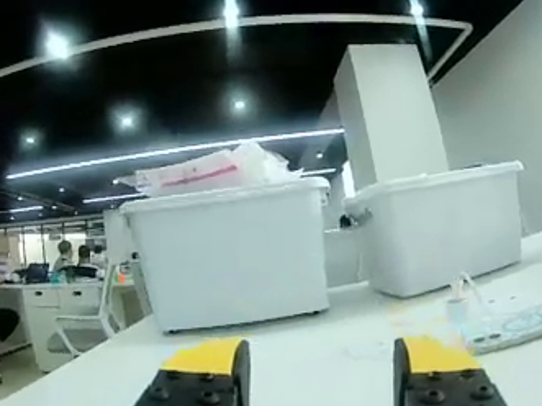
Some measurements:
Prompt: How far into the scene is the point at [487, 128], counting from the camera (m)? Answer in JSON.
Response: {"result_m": 3.12}

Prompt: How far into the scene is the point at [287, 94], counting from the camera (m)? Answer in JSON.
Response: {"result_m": 4.41}

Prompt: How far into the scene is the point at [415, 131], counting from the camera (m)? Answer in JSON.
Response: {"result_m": 2.83}

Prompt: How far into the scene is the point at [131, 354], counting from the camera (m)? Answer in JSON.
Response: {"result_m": 0.53}

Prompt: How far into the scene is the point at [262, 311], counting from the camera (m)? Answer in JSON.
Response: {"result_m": 0.68}

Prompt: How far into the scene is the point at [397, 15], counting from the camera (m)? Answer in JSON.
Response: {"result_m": 2.68}

